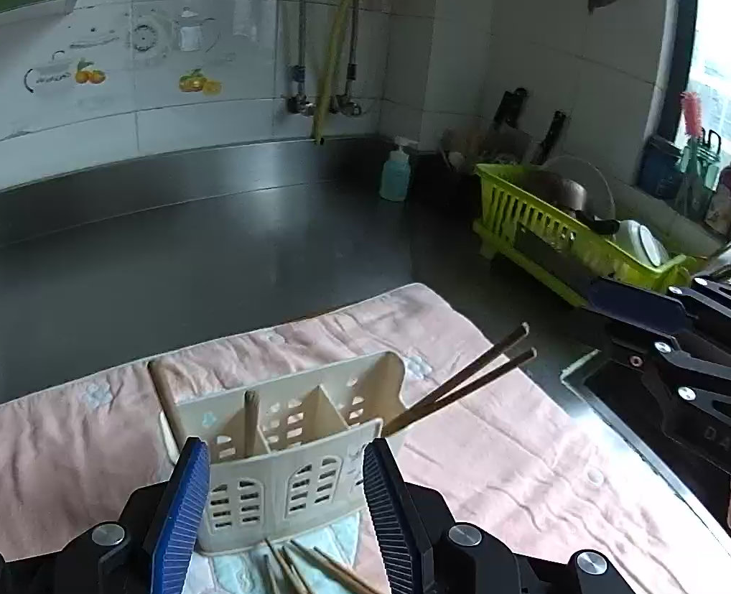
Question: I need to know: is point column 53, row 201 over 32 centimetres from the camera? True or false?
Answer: true

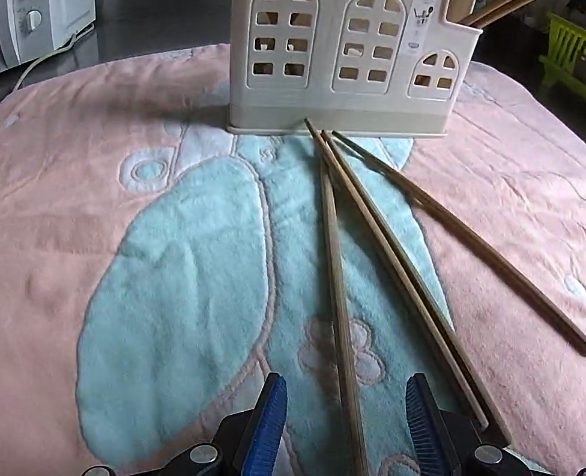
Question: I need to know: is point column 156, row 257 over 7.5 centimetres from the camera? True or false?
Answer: true

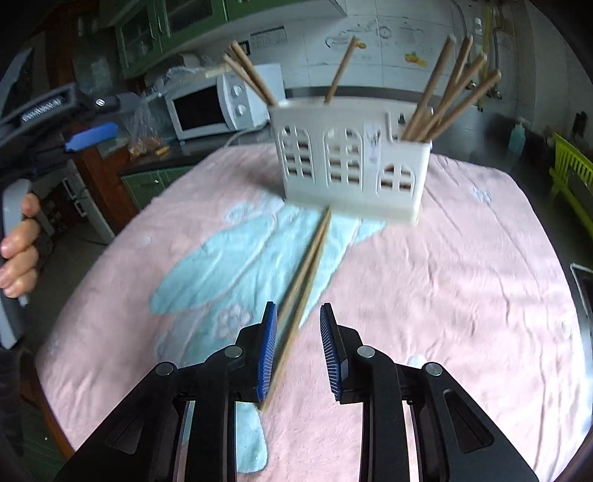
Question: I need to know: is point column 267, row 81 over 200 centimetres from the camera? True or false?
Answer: false

